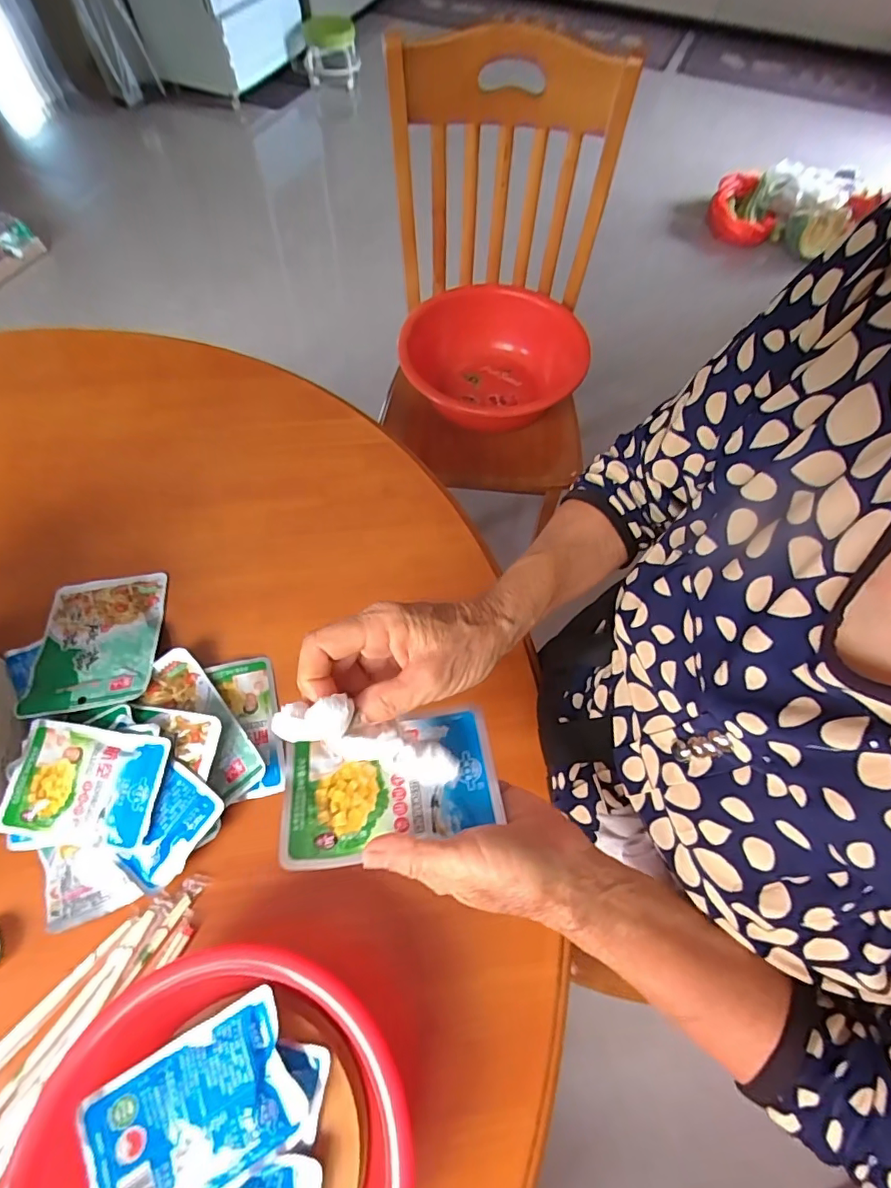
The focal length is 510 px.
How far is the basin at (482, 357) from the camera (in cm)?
102.8
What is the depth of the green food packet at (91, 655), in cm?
49.8
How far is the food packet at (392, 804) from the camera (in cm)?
31.6
